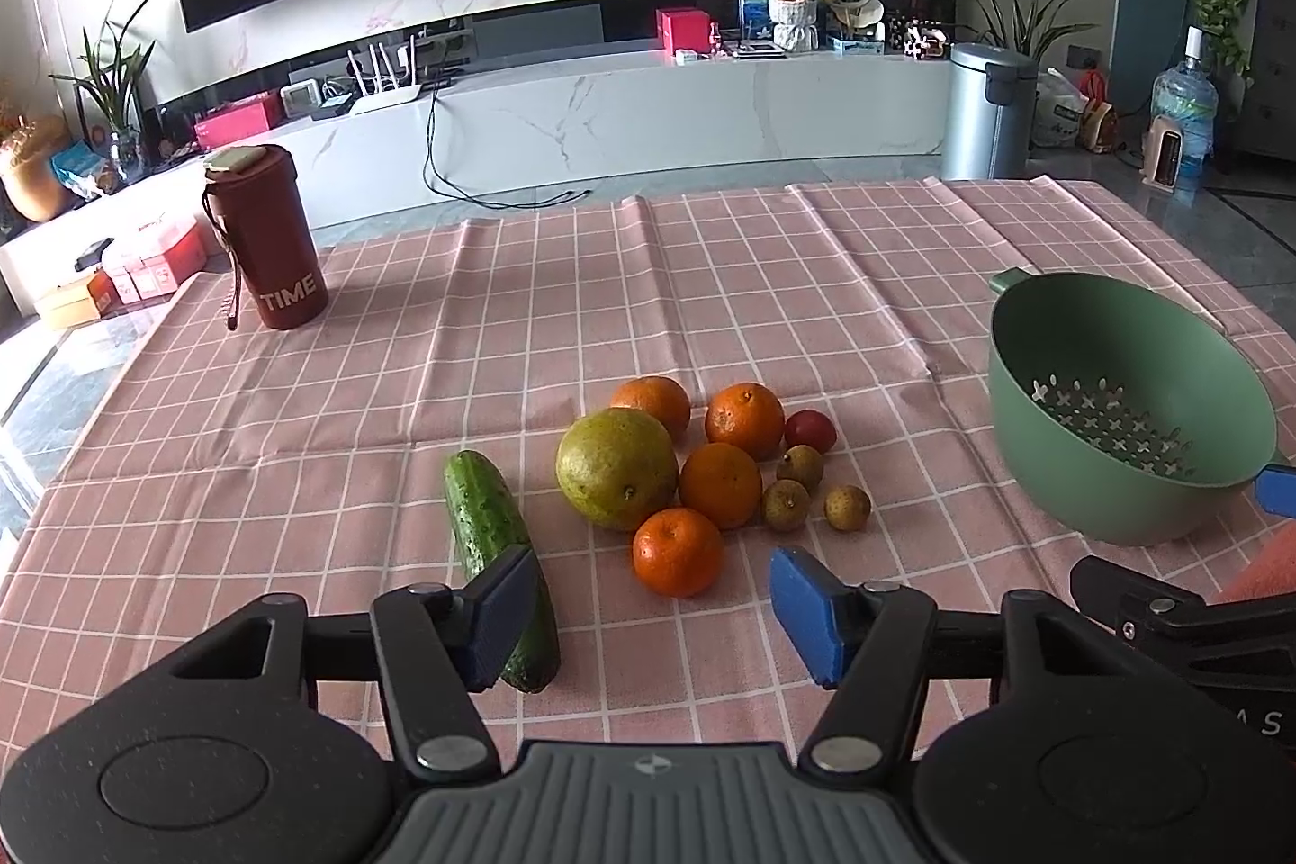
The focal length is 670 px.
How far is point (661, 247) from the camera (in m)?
0.606
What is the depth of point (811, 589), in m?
0.112
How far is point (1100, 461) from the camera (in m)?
0.263
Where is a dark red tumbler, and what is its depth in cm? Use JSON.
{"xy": [273, 237], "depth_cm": 50.3}
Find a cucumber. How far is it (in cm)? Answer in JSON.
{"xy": [486, 508], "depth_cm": 33.0}
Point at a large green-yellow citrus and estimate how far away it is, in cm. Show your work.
Pixel: (616, 469)
Endpoints: (569, 501), (667, 431)
Apparent span = sqrt((667 - 569)**2 + (501 - 431)**2) = 120 px
True span ~ 6.1 cm
Depth = focal length * true span / apparent span = 670 * 6.1 / 120 = 34.1 cm
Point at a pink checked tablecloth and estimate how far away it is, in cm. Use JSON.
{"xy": [487, 337], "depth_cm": 51.6}
